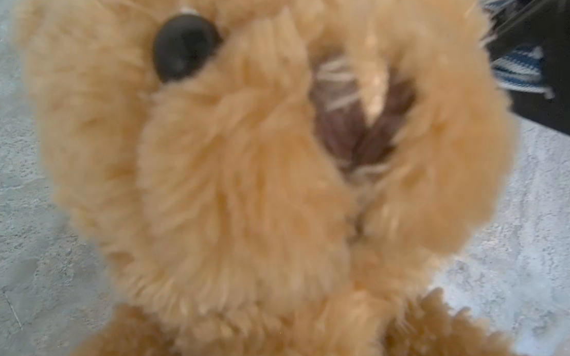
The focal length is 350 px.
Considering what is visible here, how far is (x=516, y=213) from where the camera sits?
0.874ft

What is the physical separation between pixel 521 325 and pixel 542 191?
9.8cm

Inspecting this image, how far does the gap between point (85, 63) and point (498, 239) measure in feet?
0.931

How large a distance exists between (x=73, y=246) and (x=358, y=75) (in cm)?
22.6

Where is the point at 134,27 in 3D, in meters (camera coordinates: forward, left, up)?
(0.067, 0.030, 0.028)

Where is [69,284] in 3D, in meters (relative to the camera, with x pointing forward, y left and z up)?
(0.214, 0.133, -0.061)

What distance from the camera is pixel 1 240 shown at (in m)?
0.215

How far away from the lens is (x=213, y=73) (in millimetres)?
58

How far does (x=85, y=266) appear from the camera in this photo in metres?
0.218

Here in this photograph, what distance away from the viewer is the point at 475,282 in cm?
25.0

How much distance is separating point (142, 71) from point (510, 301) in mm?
283

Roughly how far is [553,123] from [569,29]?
4.9 centimetres

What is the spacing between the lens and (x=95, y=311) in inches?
8.38

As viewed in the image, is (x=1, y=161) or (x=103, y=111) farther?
(x=1, y=161)

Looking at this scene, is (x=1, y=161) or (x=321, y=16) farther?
(x=1, y=161)

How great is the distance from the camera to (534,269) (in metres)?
0.258

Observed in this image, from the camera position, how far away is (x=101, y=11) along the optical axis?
69 mm

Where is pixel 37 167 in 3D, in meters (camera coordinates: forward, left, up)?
(0.227, 0.164, 0.007)

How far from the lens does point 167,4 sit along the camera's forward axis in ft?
0.218

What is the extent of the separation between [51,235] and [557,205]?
367 millimetres
